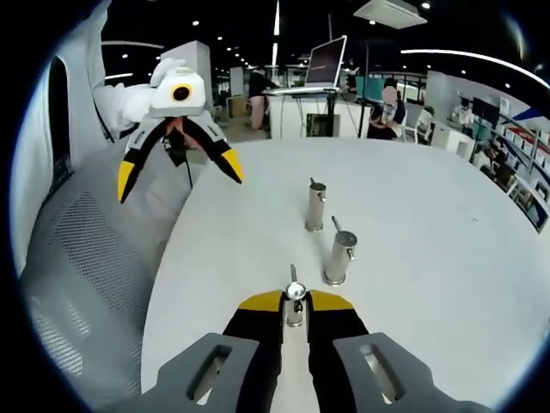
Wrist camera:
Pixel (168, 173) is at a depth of 299 mm.
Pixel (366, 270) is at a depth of 191 mm.
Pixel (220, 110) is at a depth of 3922 mm.
